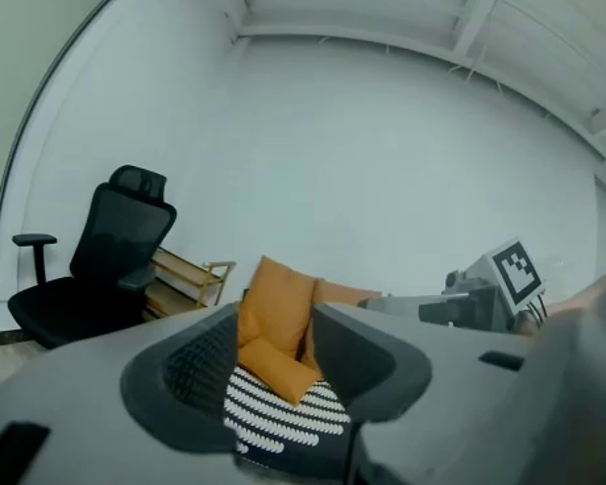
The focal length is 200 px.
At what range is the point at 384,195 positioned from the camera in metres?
1.178

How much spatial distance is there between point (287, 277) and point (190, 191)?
943 millimetres

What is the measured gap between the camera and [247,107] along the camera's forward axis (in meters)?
1.262

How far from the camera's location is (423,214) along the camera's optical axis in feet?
3.789

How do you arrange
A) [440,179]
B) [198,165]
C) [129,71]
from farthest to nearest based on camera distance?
[198,165] → [440,179] → [129,71]

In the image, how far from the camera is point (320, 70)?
47.91 inches

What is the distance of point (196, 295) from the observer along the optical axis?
1210 mm

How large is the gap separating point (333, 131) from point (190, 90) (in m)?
1.107

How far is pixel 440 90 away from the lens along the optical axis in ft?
3.722

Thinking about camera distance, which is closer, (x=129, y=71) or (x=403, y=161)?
(x=129, y=71)

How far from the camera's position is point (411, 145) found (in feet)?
3.816

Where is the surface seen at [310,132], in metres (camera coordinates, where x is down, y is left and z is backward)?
(-0.738, -0.065, -1.221)

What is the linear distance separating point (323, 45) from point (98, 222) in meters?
2.105

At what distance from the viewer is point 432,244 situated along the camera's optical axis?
1.148m

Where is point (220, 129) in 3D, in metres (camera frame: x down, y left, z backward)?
(-0.852, 0.617, -1.276)

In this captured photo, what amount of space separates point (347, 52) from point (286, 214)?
1.458 metres

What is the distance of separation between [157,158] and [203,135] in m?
0.431

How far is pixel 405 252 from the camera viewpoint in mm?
1163

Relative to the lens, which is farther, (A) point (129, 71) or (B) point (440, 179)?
(B) point (440, 179)

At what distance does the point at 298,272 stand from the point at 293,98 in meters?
1.235

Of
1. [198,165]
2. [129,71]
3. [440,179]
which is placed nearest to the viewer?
[129,71]

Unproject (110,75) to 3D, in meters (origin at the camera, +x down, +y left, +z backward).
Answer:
(-0.809, 0.958, -0.497)

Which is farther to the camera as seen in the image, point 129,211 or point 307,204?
point 307,204
